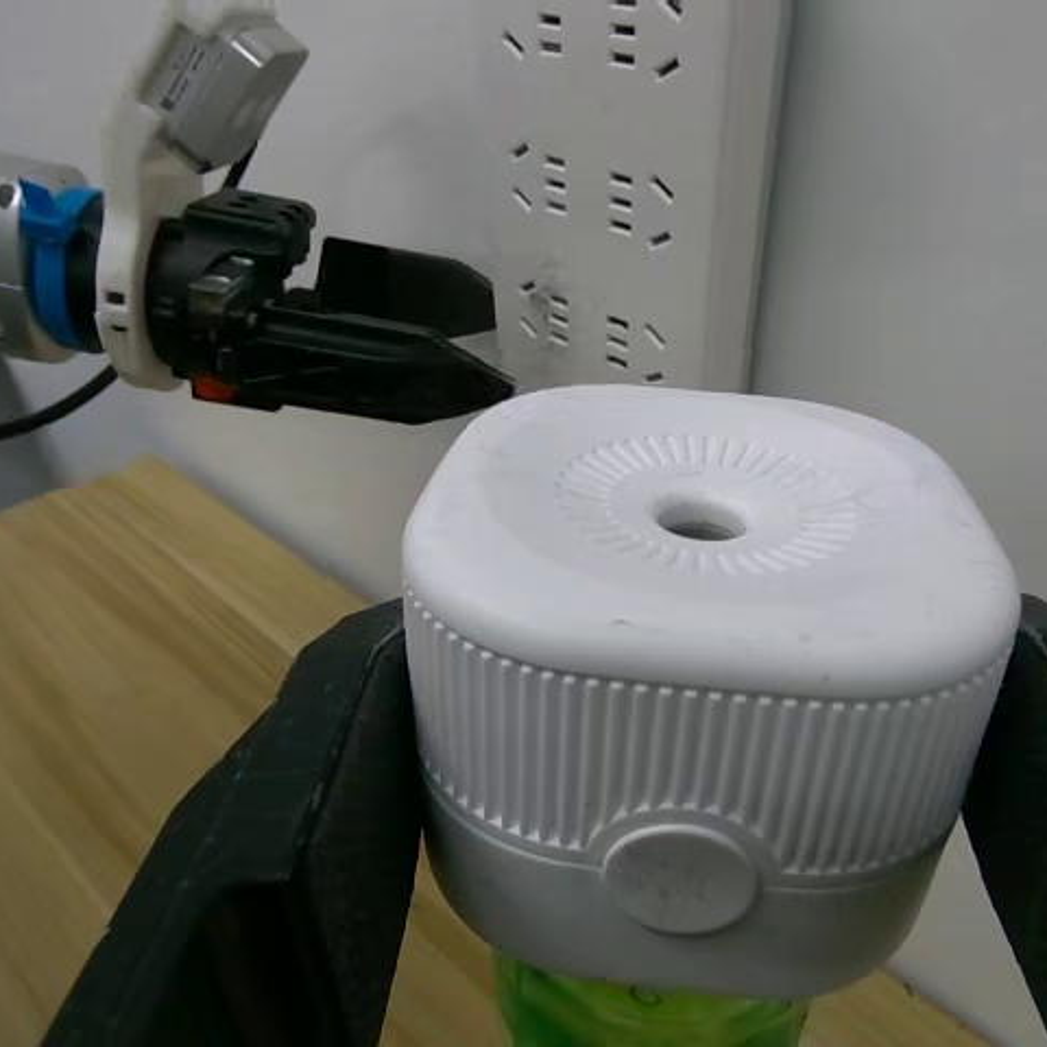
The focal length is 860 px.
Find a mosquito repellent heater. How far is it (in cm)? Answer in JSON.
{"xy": [705, 657], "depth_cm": 6.4}
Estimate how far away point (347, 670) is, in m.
0.078
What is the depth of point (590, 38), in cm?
21.6
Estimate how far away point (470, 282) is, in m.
0.316
